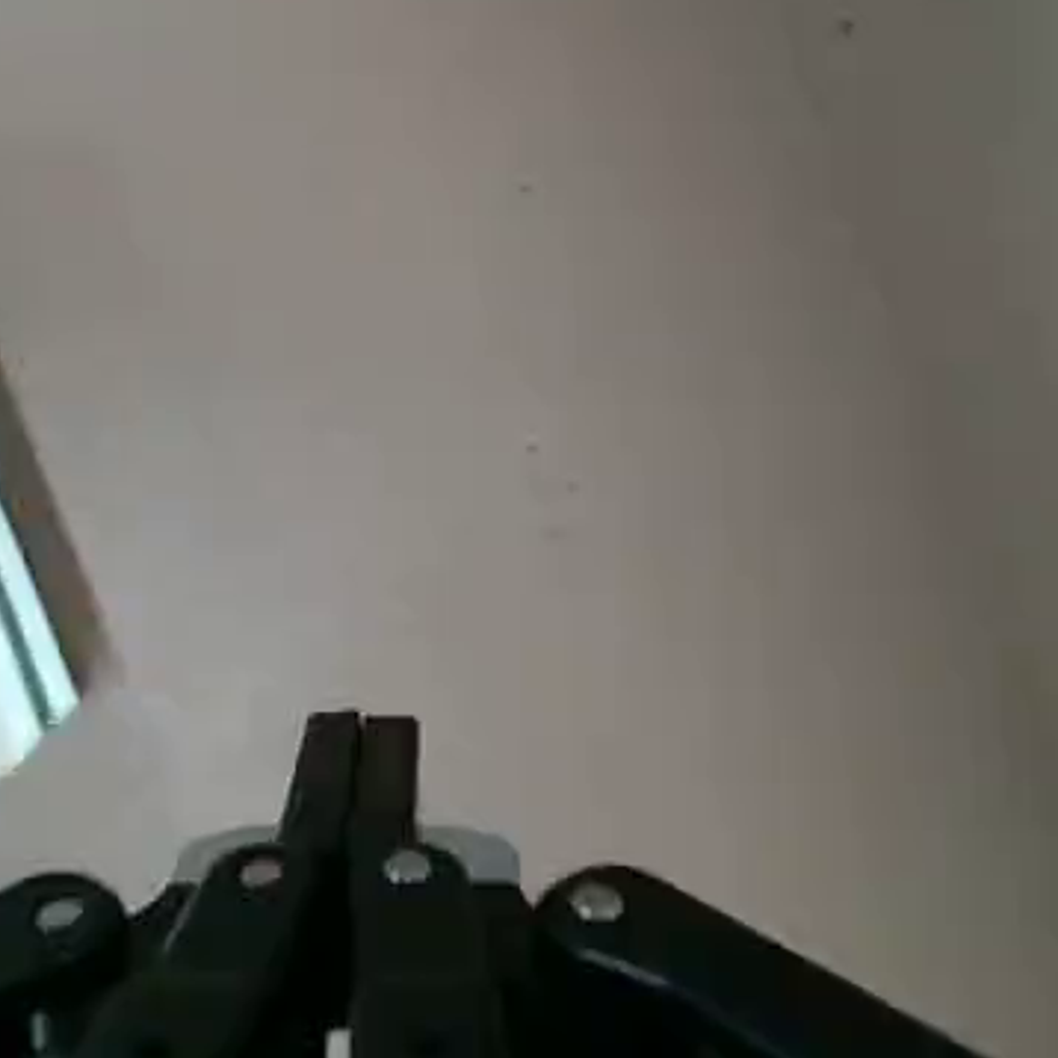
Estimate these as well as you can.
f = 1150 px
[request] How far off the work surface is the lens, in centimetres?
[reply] 35.2
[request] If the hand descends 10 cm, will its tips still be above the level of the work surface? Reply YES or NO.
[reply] YES.
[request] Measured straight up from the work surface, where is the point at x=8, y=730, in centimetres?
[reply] 3.5
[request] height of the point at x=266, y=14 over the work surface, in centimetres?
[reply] 0.0
